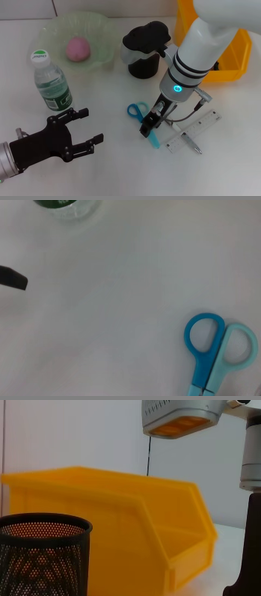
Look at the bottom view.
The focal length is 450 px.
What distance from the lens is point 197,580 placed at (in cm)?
57.4

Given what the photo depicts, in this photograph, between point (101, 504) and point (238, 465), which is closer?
point (101, 504)

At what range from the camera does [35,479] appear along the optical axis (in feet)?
1.635

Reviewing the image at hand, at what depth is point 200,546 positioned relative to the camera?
506 millimetres

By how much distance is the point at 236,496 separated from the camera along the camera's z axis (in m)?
0.867

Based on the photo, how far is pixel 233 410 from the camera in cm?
29.7

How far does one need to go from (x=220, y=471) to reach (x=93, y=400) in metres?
0.292

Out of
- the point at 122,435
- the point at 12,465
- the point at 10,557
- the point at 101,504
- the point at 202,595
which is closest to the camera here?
the point at 10,557

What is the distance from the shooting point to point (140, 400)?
2.871ft

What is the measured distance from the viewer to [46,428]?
0.660 meters

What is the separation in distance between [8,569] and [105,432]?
0.475 meters

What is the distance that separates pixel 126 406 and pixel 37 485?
0.382 meters

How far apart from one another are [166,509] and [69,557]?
0.228 m

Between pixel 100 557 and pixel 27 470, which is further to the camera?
pixel 27 470

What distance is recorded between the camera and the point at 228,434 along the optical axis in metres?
0.858

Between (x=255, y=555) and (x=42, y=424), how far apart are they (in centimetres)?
43.1

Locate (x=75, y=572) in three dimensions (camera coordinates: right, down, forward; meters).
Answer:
(-0.043, 0.058, 0.362)

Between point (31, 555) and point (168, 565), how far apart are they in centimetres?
14.1

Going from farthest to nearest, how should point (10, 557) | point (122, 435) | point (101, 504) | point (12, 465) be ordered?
point (122, 435), point (12, 465), point (101, 504), point (10, 557)

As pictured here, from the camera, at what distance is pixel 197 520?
541 millimetres

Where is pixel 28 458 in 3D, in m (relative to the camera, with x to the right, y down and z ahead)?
(-0.141, -0.055, 0.638)

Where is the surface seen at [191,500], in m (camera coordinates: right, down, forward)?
(0.072, 0.003, 0.542)

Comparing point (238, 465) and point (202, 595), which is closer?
point (202, 595)
